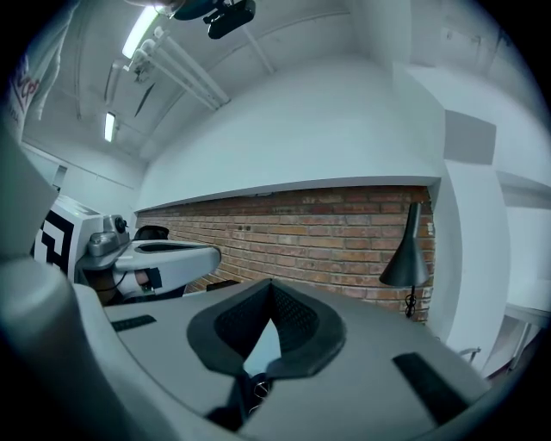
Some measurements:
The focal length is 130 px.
The range from the camera to point (170, 200) is 133.1 centimeters.
Along the optical axis, point (179, 158) is offset behind point (213, 230) by 49.3 centimeters.
The distance from the camera to point (358, 285) comes out to 51.7 centimeters.
The nearer to the camera, of point (189, 197) and point (330, 245), is point (330, 245).
A straight line from point (325, 188) to point (170, 200) would be 168.1 centimeters long.
The camera sees point (325, 188) at a depth of 69.7 centimeters.
The vector from point (358, 285) to point (213, 230) has a length of 107.1 centimeters.
The estimated distance from point (330, 245) to point (189, 197) is 121.4 centimeters.
